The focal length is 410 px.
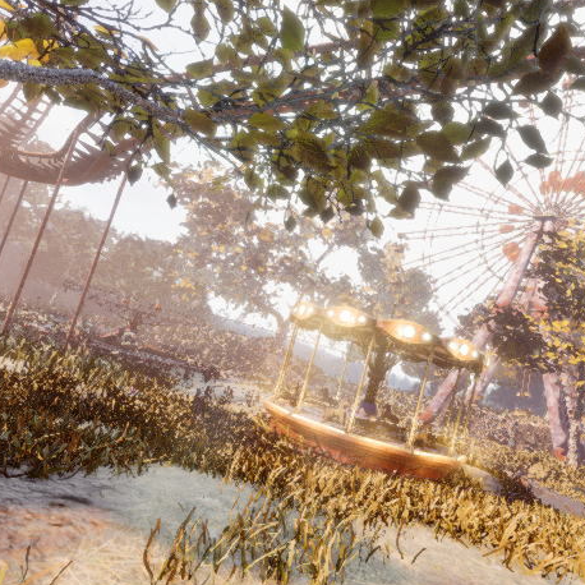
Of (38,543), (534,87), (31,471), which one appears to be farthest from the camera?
(31,471)

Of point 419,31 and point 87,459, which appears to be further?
point 87,459

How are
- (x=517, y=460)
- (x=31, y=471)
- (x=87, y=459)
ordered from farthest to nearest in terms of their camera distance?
(x=517, y=460) > (x=87, y=459) > (x=31, y=471)

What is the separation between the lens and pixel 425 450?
1339cm

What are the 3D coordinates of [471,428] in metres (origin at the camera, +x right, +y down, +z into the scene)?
(21.19, 16.02, 44.81)

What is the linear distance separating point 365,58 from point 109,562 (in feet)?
12.7

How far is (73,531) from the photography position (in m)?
3.32

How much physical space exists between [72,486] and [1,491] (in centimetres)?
59

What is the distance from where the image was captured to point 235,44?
159 inches

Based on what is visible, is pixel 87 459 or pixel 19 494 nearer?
pixel 19 494

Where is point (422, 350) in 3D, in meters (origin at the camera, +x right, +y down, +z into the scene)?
(5.48, 2.46, 16.40)

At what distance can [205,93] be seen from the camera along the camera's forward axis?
9.19 feet

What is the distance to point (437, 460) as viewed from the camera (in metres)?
11.9

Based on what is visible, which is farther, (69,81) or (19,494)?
(19,494)

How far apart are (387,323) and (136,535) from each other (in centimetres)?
985

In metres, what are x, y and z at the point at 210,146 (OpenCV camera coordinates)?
(-0.49, -0.90, 2.72)

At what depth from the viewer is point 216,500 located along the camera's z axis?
184 inches

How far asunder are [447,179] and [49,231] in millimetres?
84922

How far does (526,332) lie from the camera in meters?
30.6

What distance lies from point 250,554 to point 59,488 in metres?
1.96

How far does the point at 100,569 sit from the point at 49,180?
79.3ft

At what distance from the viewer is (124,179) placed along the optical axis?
746 inches

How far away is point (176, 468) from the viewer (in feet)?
19.3
